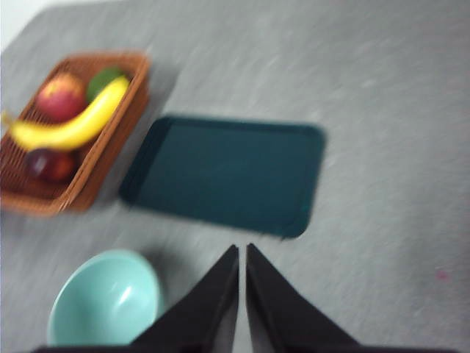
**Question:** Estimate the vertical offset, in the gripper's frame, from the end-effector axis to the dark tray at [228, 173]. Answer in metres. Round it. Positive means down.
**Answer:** 0.08

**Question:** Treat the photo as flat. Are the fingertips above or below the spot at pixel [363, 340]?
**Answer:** above

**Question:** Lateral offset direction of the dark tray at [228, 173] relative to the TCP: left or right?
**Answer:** left

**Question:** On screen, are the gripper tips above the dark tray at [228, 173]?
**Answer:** no

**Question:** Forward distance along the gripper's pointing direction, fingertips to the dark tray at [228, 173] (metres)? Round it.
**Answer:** 0.31

